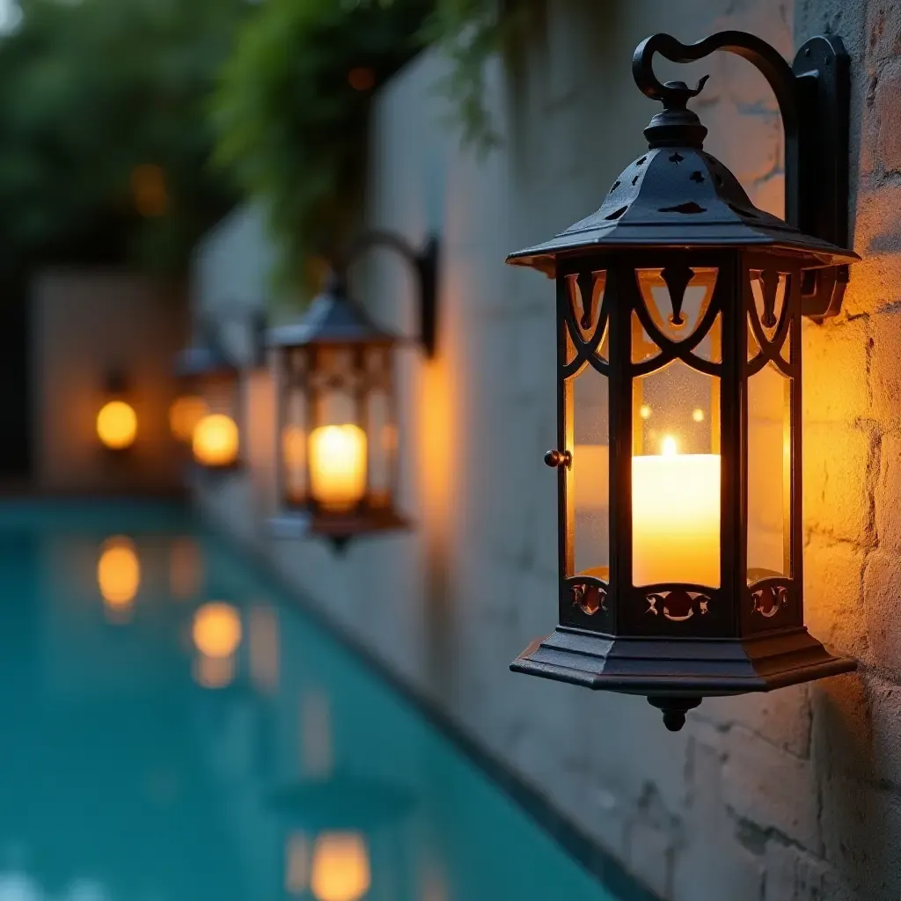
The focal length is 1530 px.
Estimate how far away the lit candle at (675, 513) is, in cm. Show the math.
Endpoints: (676, 454), (675, 583)
Real size ≈ 14.6 cm
Size in pixels = √((676 − 675)² + (583 − 454)²) = 129 px
Distance = focal length × real size ÷ size in pixels = 1530 × 14.6 ÷ 129 = 173.2 cm
